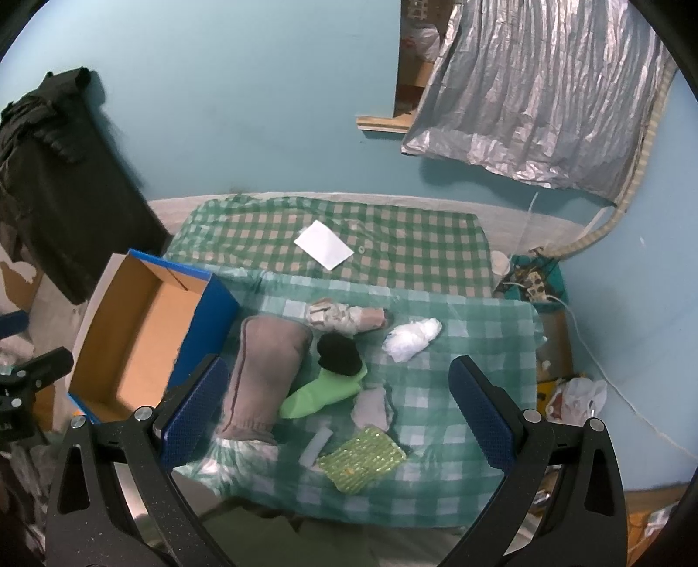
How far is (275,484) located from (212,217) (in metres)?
0.997

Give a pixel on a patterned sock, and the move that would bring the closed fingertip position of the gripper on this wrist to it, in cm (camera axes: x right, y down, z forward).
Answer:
(340,319), offset (0.2, 1.6, 25.9)

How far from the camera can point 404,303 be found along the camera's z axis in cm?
44.8

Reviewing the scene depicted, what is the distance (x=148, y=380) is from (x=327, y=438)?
1.110ft

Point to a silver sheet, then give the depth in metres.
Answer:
(532, 96), 0.445 metres

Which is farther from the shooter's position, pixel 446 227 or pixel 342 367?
pixel 446 227

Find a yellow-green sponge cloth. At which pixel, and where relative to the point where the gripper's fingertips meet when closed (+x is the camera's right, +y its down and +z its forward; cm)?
(362,458), offset (3.2, 20.7, 18.5)

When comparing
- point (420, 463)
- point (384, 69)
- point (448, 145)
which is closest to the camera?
point (420, 463)

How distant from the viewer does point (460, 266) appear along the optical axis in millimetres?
860

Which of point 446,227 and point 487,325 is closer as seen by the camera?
point 487,325

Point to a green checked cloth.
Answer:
[471, 349]

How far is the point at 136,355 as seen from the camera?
40.4 cm

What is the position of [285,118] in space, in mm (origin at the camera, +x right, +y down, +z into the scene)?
(-163, -500, 700)

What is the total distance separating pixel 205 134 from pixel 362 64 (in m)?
0.564

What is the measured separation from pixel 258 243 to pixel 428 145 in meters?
0.669

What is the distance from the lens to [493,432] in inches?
2.68

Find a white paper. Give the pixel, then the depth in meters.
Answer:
(324, 250), 0.899 meters

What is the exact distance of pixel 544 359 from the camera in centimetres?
100.5

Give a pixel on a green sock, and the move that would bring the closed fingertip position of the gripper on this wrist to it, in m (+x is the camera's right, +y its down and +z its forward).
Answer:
(323, 395), offset (-0.023, 0.127, 0.237)

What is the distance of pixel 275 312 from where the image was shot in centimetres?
44.9

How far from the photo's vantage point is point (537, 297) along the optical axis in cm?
108.2

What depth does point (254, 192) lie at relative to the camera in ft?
3.274

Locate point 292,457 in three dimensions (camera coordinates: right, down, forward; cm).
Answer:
(-6.7, 25.7, 33.2)
